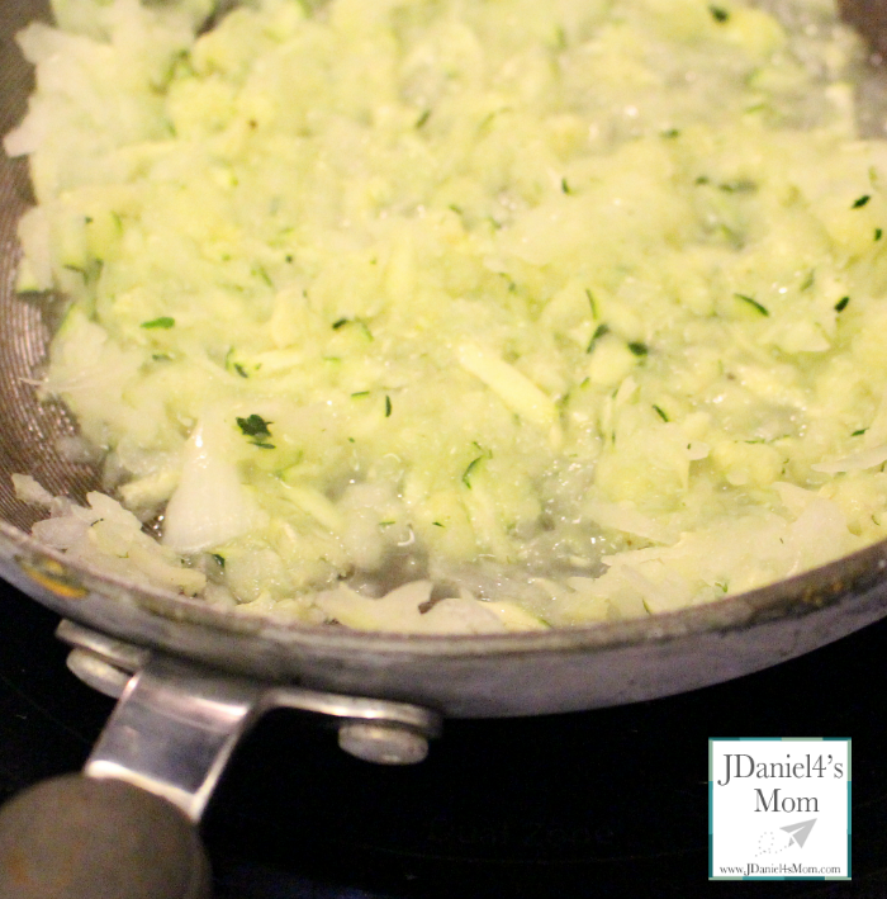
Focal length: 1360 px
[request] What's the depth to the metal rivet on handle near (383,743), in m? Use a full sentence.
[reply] The metal rivet on handle near (383,743) sits 0.211m from the camera.
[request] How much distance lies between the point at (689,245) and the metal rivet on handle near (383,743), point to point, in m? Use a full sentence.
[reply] A straight line from the point at (689,245) to the metal rivet on handle near (383,743) would be 0.152m long.
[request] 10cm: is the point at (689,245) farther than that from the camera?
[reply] Yep
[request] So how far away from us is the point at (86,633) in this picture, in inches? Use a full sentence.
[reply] The camera sees the point at (86,633) at a depth of 8.8in.
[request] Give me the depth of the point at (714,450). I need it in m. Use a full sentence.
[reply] The distance from the camera to the point at (714,450) is 0.273m.
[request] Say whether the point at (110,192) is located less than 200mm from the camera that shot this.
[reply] Nope
